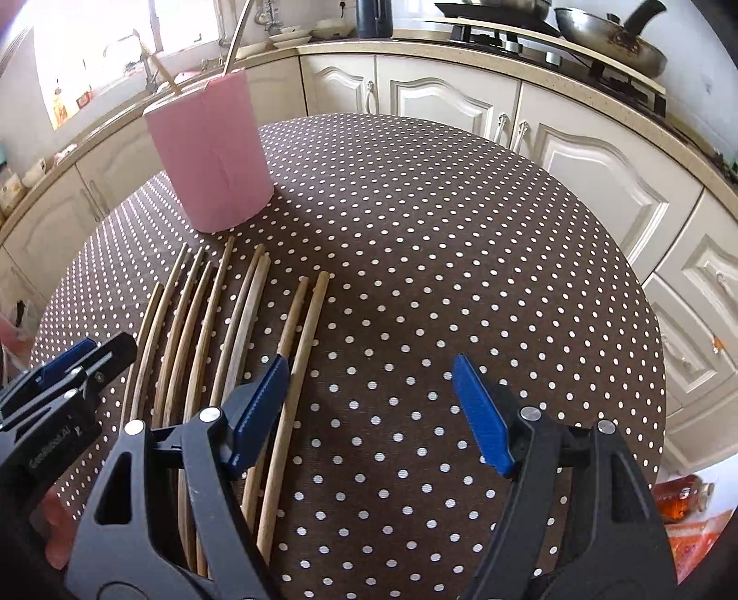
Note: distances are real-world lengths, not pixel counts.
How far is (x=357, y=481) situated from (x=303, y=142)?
0.32 meters

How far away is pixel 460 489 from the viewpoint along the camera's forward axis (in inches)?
3.53

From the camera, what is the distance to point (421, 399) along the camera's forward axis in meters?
0.12

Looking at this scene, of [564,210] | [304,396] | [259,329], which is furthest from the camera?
[564,210]

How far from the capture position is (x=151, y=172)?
2.221ft

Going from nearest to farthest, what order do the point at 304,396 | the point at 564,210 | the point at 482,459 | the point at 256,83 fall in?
the point at 482,459
the point at 304,396
the point at 564,210
the point at 256,83

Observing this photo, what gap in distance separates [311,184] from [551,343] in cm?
21.3

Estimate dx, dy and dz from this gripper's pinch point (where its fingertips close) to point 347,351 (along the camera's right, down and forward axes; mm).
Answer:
(-12, -4, 5)

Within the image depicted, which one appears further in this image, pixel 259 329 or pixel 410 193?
pixel 410 193

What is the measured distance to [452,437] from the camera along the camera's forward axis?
4.12 inches

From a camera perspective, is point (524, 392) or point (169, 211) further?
point (169, 211)

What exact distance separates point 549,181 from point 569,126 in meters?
0.31

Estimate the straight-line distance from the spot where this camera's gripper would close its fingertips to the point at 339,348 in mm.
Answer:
18

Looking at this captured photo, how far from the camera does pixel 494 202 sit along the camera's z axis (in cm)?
20.3

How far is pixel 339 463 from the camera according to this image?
10.1cm

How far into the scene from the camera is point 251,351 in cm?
13.5

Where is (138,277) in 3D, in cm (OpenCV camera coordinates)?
(-18.7, -0.5, 17.3)

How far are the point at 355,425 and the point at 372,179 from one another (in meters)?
0.19

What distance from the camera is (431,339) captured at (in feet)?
0.44

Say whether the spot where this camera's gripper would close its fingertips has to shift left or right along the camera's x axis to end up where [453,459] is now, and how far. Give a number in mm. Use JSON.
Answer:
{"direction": "right", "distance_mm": 33}

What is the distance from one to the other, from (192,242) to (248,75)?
2.958ft

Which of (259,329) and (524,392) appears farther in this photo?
(259,329)

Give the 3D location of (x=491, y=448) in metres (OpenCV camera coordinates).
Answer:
(0.036, 0.049, 0.070)

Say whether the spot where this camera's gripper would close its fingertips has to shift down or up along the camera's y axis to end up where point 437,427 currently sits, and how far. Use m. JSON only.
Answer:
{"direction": "down", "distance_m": 0.025}

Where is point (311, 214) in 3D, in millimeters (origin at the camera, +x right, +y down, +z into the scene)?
(-44, -51, 202)

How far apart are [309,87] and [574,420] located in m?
1.16

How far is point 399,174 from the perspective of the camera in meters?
0.23
